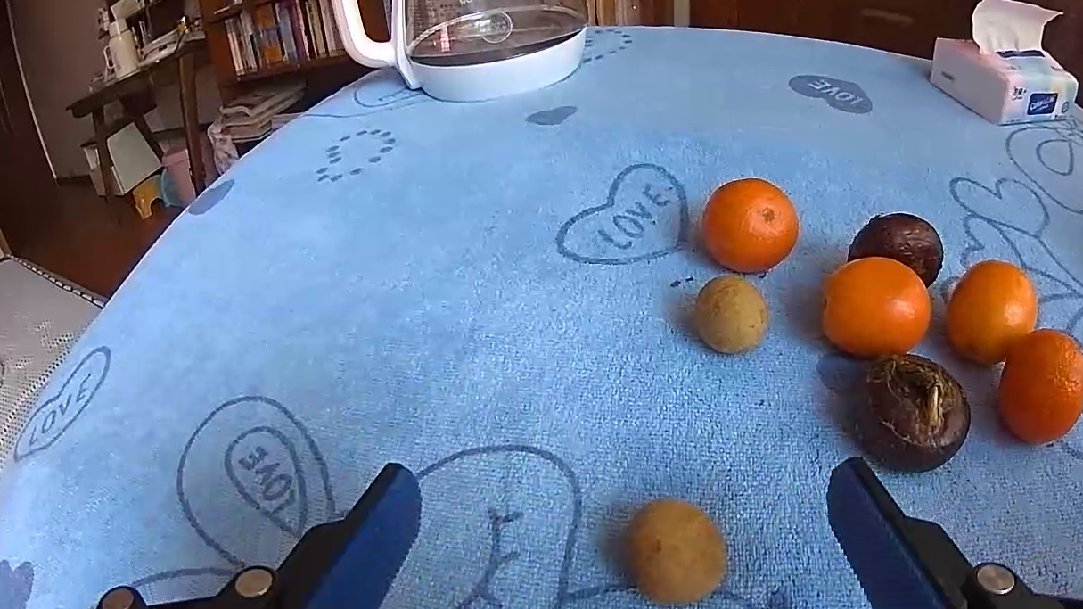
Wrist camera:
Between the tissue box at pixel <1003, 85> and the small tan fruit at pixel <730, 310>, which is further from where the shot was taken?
The tissue box is farther.
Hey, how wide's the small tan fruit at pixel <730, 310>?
Probably around 1.0 in.
